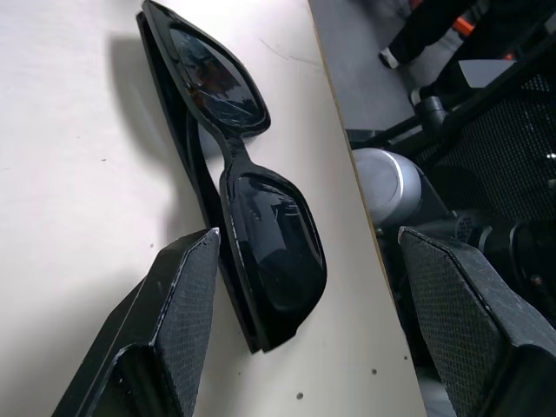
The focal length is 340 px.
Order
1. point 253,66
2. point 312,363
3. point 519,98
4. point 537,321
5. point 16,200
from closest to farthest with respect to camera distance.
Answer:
point 537,321 < point 16,200 < point 312,363 < point 253,66 < point 519,98

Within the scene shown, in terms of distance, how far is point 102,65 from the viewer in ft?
0.440

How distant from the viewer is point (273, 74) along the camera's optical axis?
178 millimetres

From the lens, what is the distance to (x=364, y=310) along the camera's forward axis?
0.495 ft

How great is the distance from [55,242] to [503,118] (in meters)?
0.545

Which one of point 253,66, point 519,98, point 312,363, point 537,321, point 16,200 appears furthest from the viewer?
point 519,98

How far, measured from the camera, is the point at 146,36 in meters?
0.138

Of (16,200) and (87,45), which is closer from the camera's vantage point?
(16,200)

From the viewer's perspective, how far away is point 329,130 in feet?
0.597

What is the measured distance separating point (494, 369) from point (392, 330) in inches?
3.83

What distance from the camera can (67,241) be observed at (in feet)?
0.350

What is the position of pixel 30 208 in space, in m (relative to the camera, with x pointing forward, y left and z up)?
(0.106, 0.076, 0.001)

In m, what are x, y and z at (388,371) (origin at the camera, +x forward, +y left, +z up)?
(0.145, -0.048, -0.069)

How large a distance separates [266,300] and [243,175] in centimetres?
4.4

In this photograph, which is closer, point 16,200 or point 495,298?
point 495,298

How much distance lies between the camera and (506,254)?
25.6 centimetres

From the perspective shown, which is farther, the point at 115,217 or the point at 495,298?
the point at 115,217

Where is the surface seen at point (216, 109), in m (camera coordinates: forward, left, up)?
(0.127, 0.022, 0.037)

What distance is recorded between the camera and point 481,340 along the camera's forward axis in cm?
6.5

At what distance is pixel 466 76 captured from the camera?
1.862 ft

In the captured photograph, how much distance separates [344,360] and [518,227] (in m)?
0.214

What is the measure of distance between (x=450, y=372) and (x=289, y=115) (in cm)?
13.2
